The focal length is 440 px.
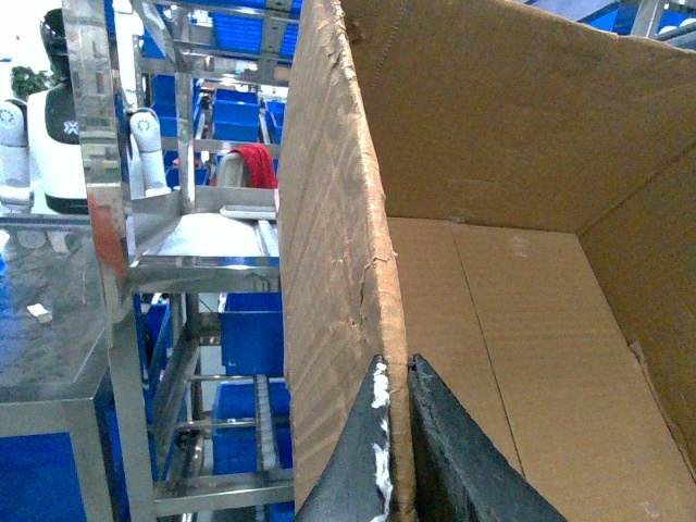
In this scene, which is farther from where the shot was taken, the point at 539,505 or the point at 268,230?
the point at 268,230

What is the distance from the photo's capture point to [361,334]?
0.11 m

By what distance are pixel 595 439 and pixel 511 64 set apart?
267 millimetres

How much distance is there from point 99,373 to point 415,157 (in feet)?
1.90

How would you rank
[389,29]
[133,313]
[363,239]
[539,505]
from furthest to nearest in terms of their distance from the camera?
[133,313] > [389,29] > [363,239] > [539,505]

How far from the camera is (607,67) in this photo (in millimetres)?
276

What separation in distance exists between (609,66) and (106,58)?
0.49 meters

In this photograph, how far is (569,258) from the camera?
41.8 cm

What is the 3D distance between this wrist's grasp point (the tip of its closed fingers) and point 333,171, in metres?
0.08

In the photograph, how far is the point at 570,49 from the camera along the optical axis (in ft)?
0.86

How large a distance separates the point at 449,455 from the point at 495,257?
0.34m

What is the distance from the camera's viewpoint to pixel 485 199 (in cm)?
37.3

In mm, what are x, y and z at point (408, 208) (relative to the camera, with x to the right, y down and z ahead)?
(41, -52, 370)

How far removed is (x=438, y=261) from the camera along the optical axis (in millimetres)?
367

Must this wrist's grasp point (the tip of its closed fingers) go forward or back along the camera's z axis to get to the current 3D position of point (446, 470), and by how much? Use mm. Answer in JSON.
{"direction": "back", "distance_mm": 30}

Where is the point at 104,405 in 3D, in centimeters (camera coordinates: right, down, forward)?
(-37.3, 19.8, 64.1)

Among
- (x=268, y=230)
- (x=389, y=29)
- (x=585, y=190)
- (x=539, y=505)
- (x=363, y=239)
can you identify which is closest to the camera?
(x=539, y=505)

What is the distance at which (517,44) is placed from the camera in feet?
0.83

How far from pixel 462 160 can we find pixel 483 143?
0.02m

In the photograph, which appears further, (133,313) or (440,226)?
(133,313)

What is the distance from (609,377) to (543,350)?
6.1cm

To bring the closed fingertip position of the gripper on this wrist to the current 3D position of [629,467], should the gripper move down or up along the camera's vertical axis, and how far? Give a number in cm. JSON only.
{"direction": "down", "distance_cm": 12.0}

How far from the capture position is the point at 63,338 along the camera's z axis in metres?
0.72

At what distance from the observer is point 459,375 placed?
1.040ft

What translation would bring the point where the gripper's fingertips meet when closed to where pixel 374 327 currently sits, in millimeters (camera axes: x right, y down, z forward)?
(-5, -9, 1)

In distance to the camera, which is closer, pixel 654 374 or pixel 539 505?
pixel 539 505

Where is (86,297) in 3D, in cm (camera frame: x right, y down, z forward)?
(-53.4, 5.3, 85.6)
